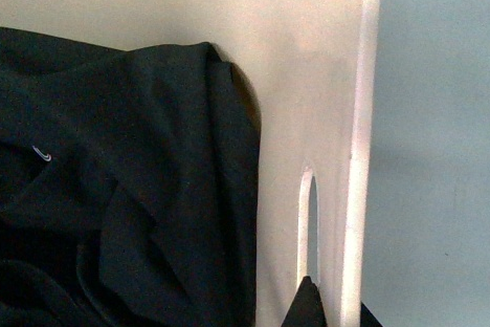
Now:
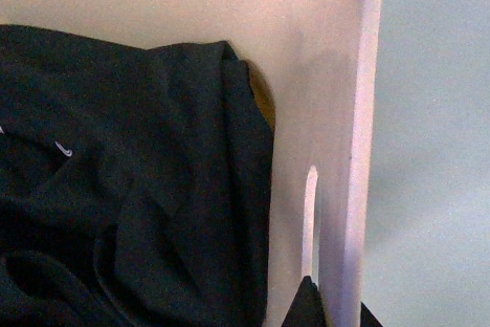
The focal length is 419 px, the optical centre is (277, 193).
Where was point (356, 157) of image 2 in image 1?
moved
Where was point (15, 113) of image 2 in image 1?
moved
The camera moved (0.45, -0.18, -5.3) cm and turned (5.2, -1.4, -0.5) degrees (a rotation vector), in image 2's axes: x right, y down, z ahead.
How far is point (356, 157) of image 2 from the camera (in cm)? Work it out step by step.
Same point in image 1: it moved, so can't triangulate
Depth by eye ≈ 6.9 cm
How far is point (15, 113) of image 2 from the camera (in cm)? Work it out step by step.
Same point in image 1: it moved, so can't triangulate
Depth by eye ≈ 22.6 cm
